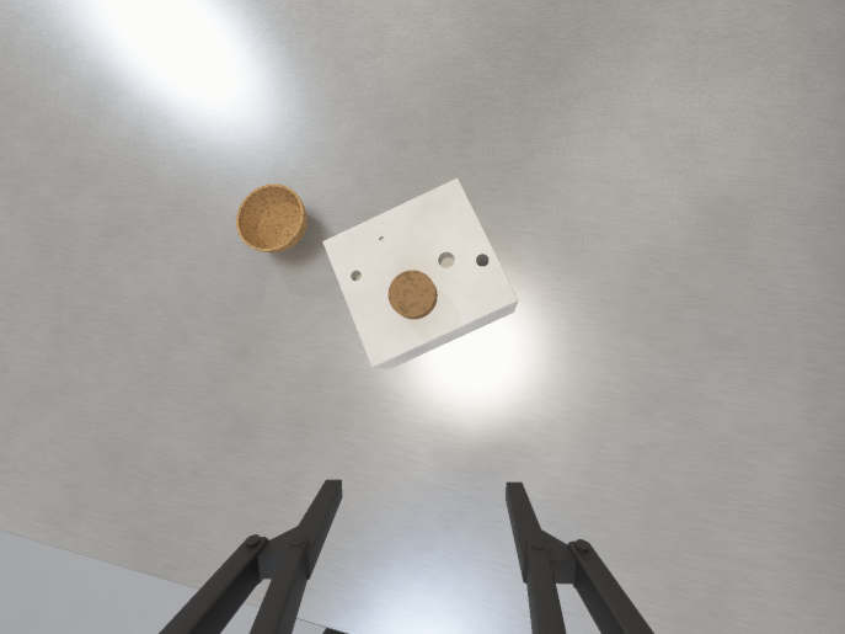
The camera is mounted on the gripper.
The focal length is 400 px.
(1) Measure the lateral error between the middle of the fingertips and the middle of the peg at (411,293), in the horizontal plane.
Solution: 108 mm.
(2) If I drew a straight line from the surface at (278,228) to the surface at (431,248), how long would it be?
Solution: 163 mm.
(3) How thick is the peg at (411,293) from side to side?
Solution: 34 mm.
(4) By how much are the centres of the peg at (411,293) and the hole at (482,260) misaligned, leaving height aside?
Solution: 56 mm.
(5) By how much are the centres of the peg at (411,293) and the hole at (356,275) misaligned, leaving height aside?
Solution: 48 mm.
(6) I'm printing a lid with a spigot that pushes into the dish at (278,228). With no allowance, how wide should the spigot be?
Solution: 58 mm.
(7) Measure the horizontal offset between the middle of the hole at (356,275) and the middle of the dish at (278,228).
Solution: 111 mm.
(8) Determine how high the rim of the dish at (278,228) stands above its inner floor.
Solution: 19 mm.
